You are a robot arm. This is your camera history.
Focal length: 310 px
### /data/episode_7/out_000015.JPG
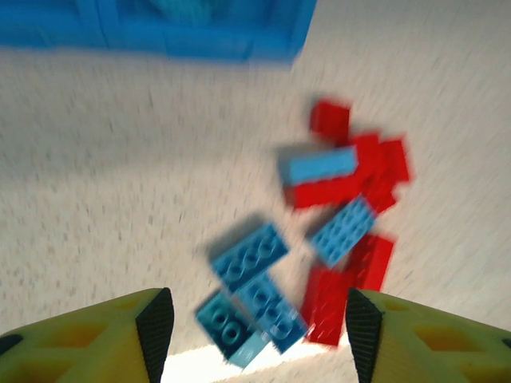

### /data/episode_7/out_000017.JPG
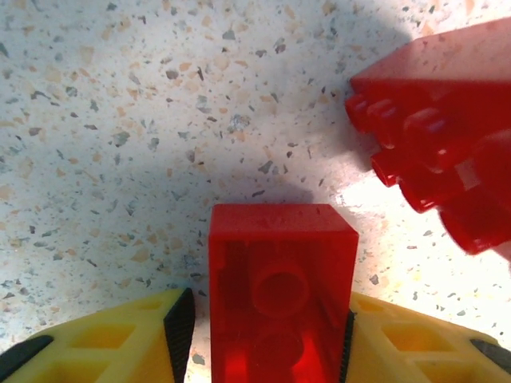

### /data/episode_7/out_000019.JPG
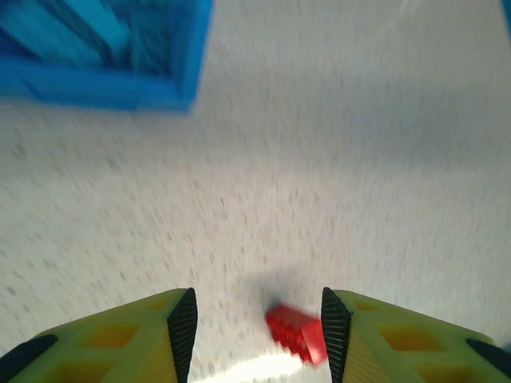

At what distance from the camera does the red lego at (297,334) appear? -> From the lens, the red lego at (297,334) is about 0.238 metres away.
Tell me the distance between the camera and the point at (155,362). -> The z-distance from the camera to the point at (155,362) is 0.063 metres.
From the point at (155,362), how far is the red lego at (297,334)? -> Going straight from the point at (155,362) to the red lego at (297,334) covers 0.198 metres.
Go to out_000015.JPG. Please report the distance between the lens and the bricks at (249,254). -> The camera is separated from the bricks at (249,254) by 0.261 metres.
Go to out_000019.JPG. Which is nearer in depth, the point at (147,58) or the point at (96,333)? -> Of the two, the point at (147,58) and the point at (96,333), the one nearest the camera is the point at (96,333).
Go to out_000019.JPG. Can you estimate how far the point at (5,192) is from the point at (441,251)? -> Between the point at (441,251) and the point at (5,192), the distance is 0.456 metres.
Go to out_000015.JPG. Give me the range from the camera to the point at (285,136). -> The depth of the point at (285,136) is 0.300 metres.
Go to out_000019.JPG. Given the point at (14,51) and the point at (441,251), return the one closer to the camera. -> For the point at (14,51) versus the point at (441,251), closer to the camera is the point at (14,51).
